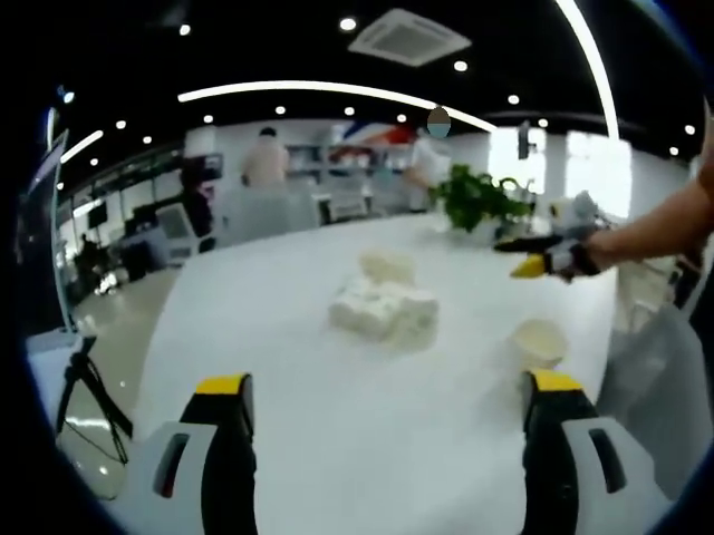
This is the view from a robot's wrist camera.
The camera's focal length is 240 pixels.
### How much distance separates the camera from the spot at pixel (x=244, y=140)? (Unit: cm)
Approximately 376cm

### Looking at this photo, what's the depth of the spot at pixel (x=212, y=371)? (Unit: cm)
Approximately 28cm

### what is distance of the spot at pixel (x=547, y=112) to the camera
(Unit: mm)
Approximately 2996mm

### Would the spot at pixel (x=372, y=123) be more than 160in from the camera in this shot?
Yes

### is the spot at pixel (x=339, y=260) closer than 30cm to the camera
No

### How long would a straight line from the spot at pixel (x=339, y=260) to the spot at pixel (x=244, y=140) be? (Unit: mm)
Approximately 4885mm

